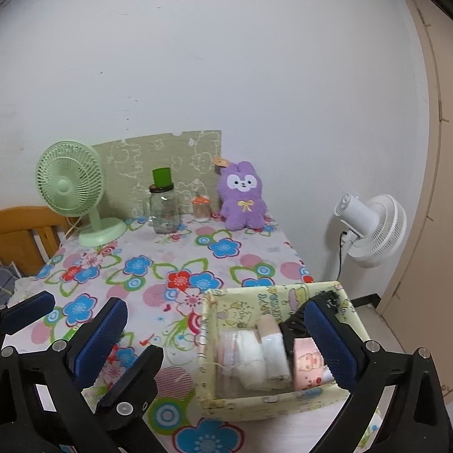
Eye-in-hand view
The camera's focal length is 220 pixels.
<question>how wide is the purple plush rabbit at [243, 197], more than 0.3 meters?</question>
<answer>No</answer>
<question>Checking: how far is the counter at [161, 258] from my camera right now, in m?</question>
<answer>Its depth is about 0.522 meters.</answer>
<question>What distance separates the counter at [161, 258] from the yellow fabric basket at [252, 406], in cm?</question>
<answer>Around 42.4 centimeters, point to point.</answer>
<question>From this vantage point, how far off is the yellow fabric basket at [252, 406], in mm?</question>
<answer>143 millimeters, roughly.</answer>
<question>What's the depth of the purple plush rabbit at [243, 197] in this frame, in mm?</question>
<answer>Estimated at 613 millimeters.</answer>
